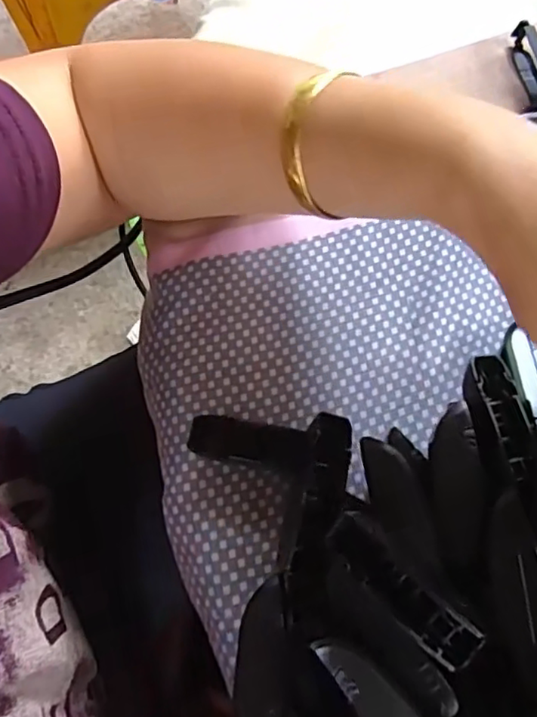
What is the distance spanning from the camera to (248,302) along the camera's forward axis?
0.271m

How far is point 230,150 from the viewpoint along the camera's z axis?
0.227 m

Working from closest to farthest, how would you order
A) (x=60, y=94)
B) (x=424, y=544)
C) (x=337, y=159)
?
(x=337, y=159) → (x=424, y=544) → (x=60, y=94)

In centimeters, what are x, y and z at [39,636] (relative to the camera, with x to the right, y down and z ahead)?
(-9.3, 11.0, 27.7)

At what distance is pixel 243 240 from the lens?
0.276m

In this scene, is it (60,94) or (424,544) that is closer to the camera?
(424,544)

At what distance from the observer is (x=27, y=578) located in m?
0.279

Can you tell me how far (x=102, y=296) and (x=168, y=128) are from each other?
0.951 m

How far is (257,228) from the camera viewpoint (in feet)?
0.910

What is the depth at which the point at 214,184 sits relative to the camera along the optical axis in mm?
244

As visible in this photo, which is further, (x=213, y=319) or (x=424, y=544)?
(x=213, y=319)

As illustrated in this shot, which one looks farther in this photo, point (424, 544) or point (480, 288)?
point (480, 288)

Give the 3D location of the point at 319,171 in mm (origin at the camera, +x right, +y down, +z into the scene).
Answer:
(17, -64, 190)

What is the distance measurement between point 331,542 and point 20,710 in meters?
0.145

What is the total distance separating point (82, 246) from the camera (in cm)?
111.4

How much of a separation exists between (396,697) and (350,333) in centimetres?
13.1

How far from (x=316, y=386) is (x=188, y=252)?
0.087m

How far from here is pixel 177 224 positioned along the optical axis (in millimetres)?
281

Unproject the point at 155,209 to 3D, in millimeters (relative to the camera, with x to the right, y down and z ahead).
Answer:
(-52, -70, 267)

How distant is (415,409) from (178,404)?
0.103 m

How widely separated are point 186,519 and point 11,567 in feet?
0.242

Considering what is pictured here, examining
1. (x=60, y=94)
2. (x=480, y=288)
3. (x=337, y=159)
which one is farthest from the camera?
(x=480, y=288)

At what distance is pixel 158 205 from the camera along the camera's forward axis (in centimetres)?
26.4
